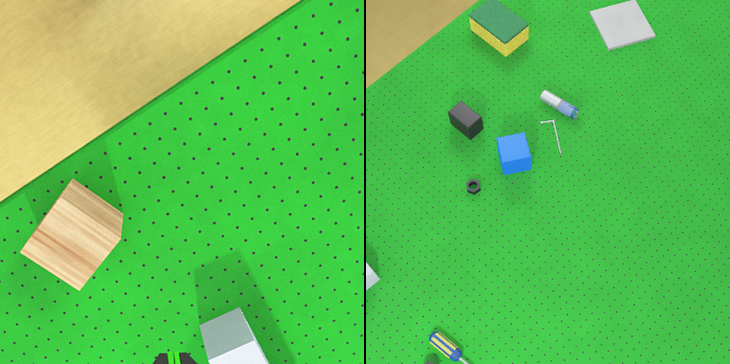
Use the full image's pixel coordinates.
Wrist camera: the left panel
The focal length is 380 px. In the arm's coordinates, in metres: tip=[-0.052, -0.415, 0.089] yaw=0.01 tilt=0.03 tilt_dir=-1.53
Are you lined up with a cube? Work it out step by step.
Cube: pixel (75, 235)
Spot straight below the gripper: (156, 229)
Error right in the image: about -0.049 m
Error up in the image: about 0.015 m
Image right, in the arm's axes = (cos(yaw), sin(yaw)) = (cos(0.01), sin(0.01)) = (1.000, 0.010)
Image up, in the arm's axes = (-sin(yaw), cos(yaw)) = (-0.010, 1.000)
Move = error right * image right + error up * image up = -0.049 * (1.000, 0.010) + 0.015 * (-0.010, 1.000) = (-0.049, 0.015) m
New position = tip + move = (-0.052, -0.415) + (-0.049, 0.015) = (-0.101, -0.400) m
Distance to move = sqrt((-0.049)^2 + 0.015^2) = 0.051 m
Lined up (within 0.02 m)? 0.051 >= 0.02, so no
